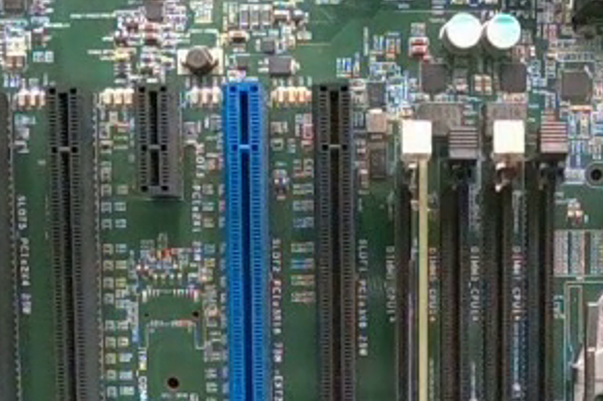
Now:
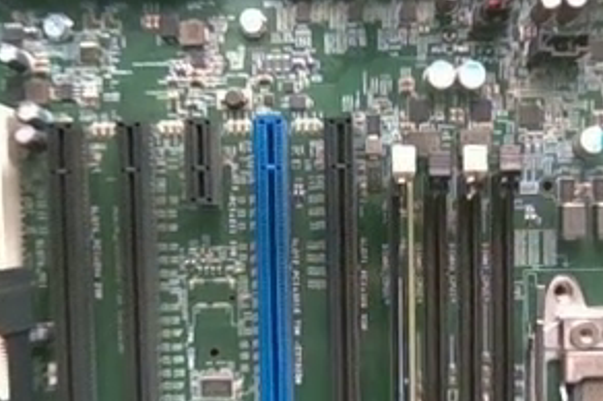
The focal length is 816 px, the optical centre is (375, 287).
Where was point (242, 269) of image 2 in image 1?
[209, 278]
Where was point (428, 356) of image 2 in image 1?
[444, 389]
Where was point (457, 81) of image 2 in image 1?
[484, 39]
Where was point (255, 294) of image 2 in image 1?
[223, 309]
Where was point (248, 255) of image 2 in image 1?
[216, 259]
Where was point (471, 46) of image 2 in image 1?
out of view
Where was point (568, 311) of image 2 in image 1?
out of view
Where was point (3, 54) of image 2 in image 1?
out of view
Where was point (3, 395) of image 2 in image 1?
out of view
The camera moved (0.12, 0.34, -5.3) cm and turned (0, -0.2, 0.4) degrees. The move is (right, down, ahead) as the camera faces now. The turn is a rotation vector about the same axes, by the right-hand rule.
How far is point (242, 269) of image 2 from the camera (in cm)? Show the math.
Match in image 1: (209, 278)
Lens distortion: small
With the camera's turn undone = (209, 278) rotated by (0, 0.2, -0.4) degrees = (212, 279)
Shift in x = 212 - 242 = -30 px
Pixels from centre = 212 - 375 = -163 px
Depth = (focal length × move right - pixels from centre × move ahead) / shift = (816 × 0.12 - (-163) × (-5.3)) / (-30) = (97.92 - 863.9) / (-30) = -765.98 / (-30) = 25.5 cm
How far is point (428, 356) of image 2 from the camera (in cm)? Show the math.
Match in image 1: (444, 389)
Lens distortion: small
With the camera's turn undone = (444, 389) rotated by (0, 0.2, -0.4) degrees = (448, 389)
Shift in y = 389 - 356 = 33 px
Pixels from centre = 389 - 287 = 102 px
Depth = (focal length × move down - pixels from centre × move ahead) / shift = (816 × 0.34 - 102 × (-5.3)) / 33 = (277.44 - (-540.6)) / 33 = 818.04 / 33 = 24.8 cm
